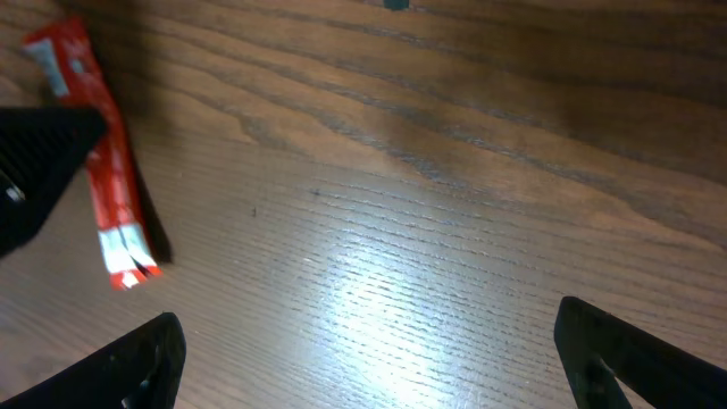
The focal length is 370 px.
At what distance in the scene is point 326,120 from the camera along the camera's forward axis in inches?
6.88

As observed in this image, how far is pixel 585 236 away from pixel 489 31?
9.2cm

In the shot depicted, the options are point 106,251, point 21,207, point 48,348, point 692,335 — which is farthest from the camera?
point 48,348

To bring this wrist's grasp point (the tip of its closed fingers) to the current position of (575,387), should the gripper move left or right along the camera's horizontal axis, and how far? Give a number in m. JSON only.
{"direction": "right", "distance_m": 0.052}

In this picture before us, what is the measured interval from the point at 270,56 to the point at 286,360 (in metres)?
0.162

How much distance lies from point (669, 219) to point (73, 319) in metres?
0.349

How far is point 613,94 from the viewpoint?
0.138 meters

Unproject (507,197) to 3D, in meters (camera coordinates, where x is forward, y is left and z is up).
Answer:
(0.156, -0.062, 0.002)

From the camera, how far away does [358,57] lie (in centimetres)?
16.5

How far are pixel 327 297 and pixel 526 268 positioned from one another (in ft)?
0.316

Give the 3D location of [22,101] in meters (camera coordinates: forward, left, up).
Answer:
(0.236, 0.218, 0.065)

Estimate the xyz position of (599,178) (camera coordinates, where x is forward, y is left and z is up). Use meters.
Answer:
(0.144, -0.094, 0.009)

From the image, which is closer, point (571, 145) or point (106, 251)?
point (571, 145)

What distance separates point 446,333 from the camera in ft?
0.571

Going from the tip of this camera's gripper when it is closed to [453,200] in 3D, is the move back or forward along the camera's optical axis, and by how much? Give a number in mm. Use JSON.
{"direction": "forward", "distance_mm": 68}

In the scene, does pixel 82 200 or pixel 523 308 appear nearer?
pixel 523 308

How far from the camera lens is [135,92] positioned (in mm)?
207

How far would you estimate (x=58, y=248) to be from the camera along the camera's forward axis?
0.817 ft

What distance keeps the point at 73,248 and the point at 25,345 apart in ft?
0.351

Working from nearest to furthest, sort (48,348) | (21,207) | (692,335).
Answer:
1. (692,335)
2. (21,207)
3. (48,348)

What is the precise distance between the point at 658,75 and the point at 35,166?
0.270m

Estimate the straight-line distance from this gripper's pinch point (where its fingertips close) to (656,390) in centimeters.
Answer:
6.1

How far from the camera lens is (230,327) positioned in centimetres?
21.4

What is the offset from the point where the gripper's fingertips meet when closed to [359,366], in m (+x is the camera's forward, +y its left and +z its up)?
(0.097, 0.000, -0.050)

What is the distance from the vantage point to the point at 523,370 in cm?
16.6

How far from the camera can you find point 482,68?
15.0 centimetres
